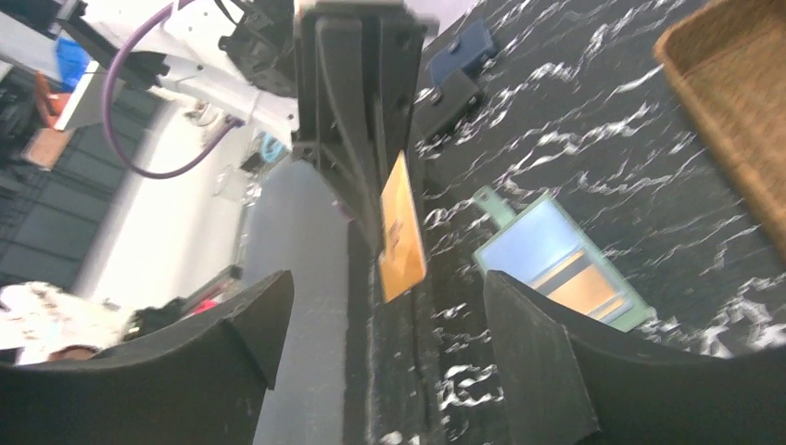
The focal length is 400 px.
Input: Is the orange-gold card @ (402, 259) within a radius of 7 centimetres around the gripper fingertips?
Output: Yes.
